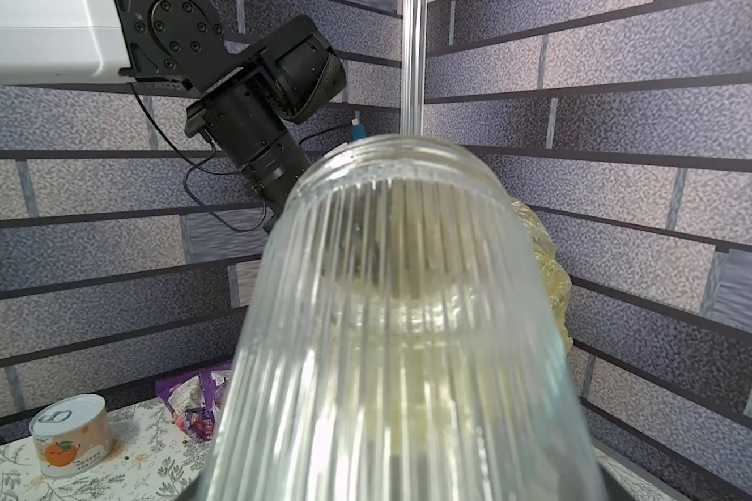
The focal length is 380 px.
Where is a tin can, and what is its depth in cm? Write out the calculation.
Position in the image: (68, 428)
Edge pixels: (62, 399), (82, 470)
Span in the image = sqrt((82 - 62)^2 + (470 - 399)^2) = 74 px
Physical span ≈ 9.1 cm
Distance from the camera = focal length * physical span / span in the image = 380 * 9.1 / 74 = 46.7 cm
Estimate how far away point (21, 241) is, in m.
0.517
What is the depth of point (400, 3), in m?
0.761
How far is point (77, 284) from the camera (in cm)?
56.4
